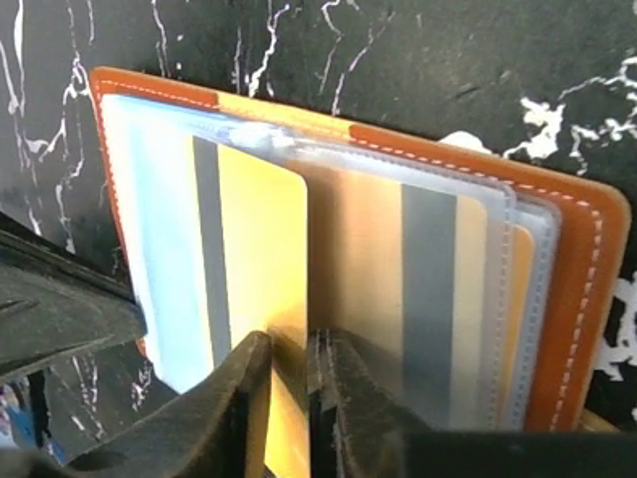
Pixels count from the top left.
camera-nearest of pixel (12, 18) and pixel (516, 84):
Pixel (516, 84).
spatial distance pixel (274, 365) to pixel (206, 4):
9.1 cm.
camera depth of pixel (28, 407):
37.1 cm.
